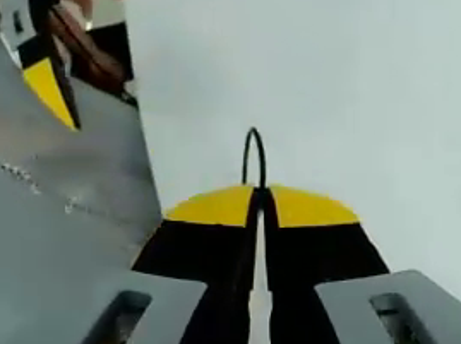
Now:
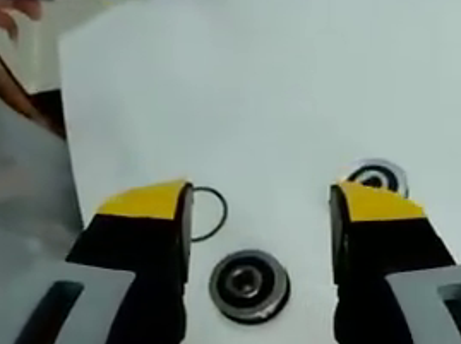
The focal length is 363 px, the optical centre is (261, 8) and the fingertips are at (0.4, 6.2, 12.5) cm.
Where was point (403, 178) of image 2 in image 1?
out of view
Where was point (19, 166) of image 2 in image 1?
[83, 131]
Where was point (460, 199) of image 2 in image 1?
out of view
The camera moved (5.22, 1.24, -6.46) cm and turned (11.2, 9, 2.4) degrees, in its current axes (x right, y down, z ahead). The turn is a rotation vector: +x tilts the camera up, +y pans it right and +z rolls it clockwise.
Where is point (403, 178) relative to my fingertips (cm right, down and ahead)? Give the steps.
Same point in image 1: out of view, so can't triangulate
Estimated depth ≈ 17.6 cm
Right of the camera ≈ 8.0 cm
Down from the camera ≈ 9.5 cm
Offset = (right, down, depth) - fingertips = (8.0, 9.5, 17.6) - (0.4, 6.2, 12.5) = (7.6, 3.3, 5.1) cm
Is that point where the fingertips would close? no
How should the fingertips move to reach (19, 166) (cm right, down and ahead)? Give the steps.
Same point in image 1: (83, 131)
Lens distortion: too large to triangulate
Estimated depth ≈ 24.2 cm
Right of the camera ≈ -21.0 cm
Down from the camera ≈ 13.7 cm
Offset = (right, down, depth) - fingertips = (-21.0, 13.7, 24.2) - (0.4, 6.2, 12.5) = (-21.4, 7.5, 11.7) cm
Is that point where the fingertips would close? no
